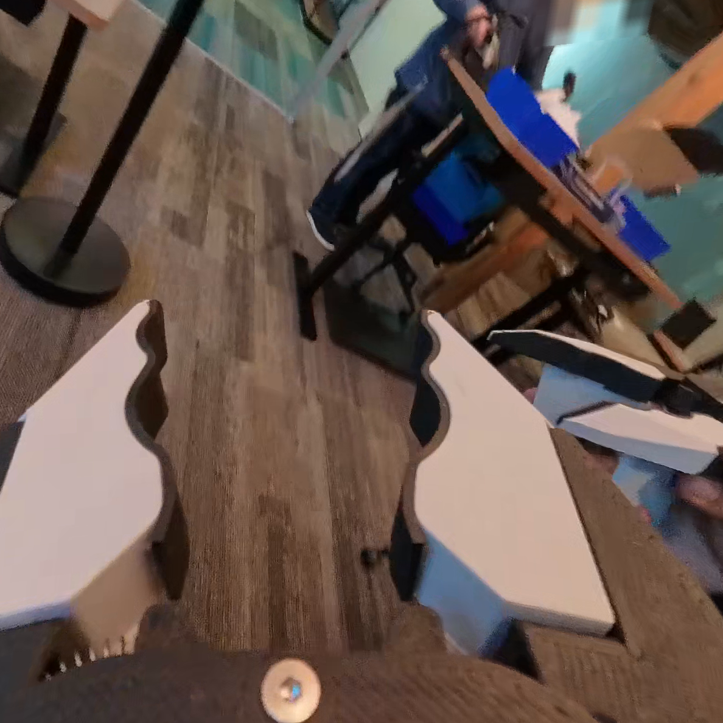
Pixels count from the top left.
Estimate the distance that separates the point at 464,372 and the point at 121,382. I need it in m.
0.07 meters
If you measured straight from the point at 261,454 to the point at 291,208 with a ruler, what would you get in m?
1.67 meters
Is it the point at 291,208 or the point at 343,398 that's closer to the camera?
the point at 343,398
